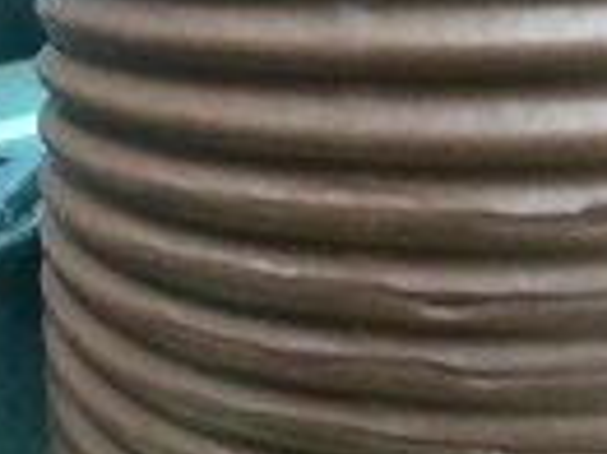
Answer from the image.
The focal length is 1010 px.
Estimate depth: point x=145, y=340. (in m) 0.064
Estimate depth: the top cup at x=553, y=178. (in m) 0.052
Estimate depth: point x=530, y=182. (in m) 0.052
